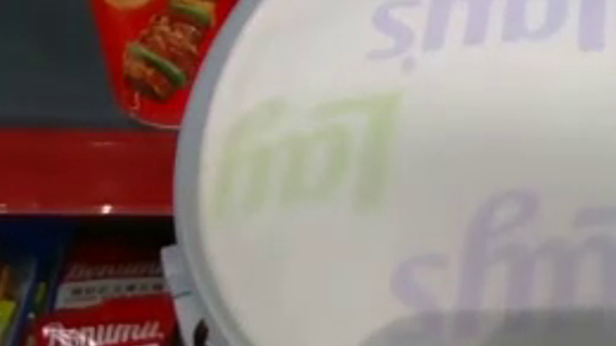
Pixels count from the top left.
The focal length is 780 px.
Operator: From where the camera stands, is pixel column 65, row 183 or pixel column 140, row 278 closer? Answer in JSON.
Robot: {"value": "pixel column 65, row 183"}
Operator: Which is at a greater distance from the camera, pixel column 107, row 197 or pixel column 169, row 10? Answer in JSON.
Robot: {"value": "pixel column 107, row 197"}
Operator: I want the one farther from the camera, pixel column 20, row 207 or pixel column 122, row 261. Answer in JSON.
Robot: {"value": "pixel column 122, row 261"}
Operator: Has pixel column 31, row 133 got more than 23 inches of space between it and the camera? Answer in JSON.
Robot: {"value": false}
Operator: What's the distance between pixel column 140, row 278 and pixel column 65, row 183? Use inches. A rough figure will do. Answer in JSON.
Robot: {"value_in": 17}
